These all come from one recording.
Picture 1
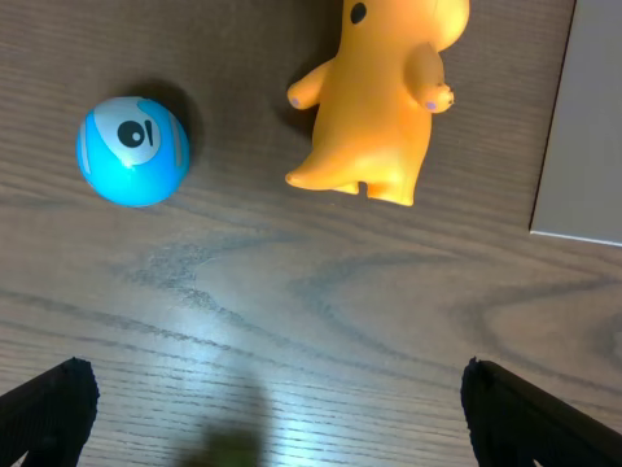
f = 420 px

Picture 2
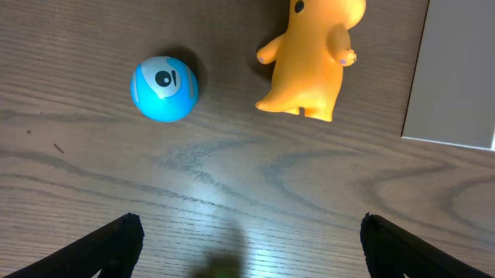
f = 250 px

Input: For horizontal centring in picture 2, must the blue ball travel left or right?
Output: right
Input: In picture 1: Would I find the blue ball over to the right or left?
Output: left
